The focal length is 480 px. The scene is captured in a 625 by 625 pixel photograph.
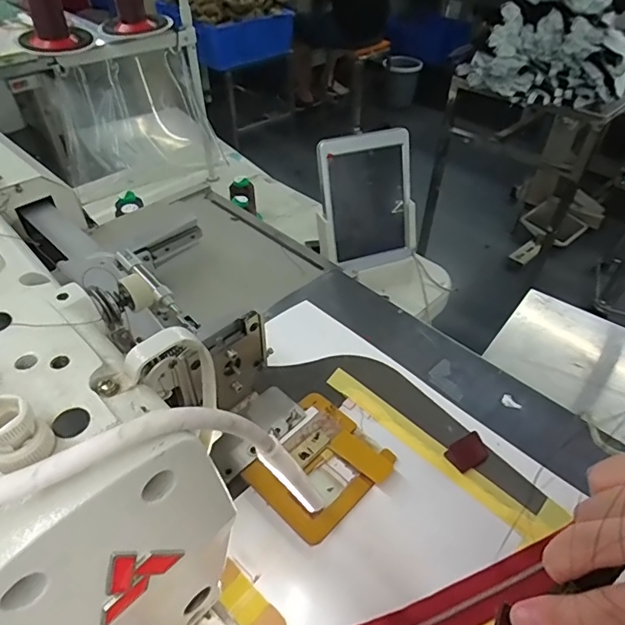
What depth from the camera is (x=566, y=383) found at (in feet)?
3.097

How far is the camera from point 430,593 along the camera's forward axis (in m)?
0.371

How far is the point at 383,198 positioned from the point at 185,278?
0.329 meters

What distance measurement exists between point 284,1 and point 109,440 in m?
2.743

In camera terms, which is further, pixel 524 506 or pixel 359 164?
pixel 359 164

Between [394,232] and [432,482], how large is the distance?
447 mm

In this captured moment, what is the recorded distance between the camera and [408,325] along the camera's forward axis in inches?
23.03

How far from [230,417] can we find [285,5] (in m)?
2.727

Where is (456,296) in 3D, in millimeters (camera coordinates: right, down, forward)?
(579, -63, 1915)

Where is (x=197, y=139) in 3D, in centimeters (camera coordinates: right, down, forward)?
(-23.9, -36.0, 99.0)

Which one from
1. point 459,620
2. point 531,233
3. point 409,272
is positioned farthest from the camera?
point 531,233

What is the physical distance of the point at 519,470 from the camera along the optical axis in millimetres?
449

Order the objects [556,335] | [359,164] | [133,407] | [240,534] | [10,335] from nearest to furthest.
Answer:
[133,407] → [10,335] → [240,534] → [359,164] → [556,335]

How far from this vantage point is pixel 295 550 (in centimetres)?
39.1

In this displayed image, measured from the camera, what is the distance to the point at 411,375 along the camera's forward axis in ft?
1.721

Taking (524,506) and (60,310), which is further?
(524,506)

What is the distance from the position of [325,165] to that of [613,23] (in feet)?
3.823

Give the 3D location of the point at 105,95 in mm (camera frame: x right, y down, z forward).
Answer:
(-366, -384, 843)

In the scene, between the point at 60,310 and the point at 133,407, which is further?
the point at 60,310

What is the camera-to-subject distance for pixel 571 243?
2279mm

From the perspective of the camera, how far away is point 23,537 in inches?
6.01

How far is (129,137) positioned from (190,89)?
0.491 ft

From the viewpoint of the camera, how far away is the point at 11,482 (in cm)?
14.7
